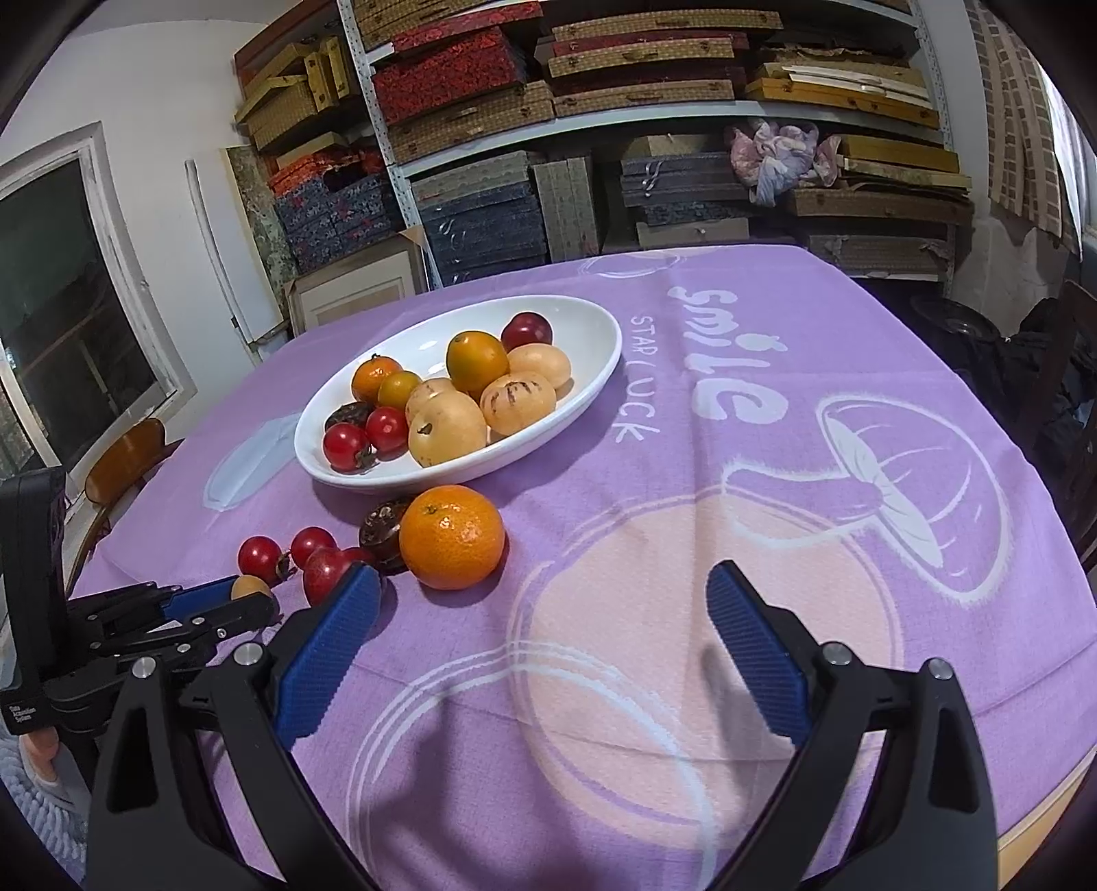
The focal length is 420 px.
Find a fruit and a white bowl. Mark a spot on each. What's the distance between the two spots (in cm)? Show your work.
Fruit: pixel (451, 530), depth ≈ 16.8 cm
White bowl: pixel (584, 329), depth ≈ 32.0 cm
Gap across the image ≈ 14.7 cm
Depth gap = 32.0 - 16.8 = 15.2 cm
Straight-line distance = √(gap across the image² + depth gap²) = √(14.7² + 15.2²) = 21.1 cm
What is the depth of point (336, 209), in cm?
125.6
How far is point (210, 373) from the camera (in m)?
1.117
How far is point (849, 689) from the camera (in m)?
0.052
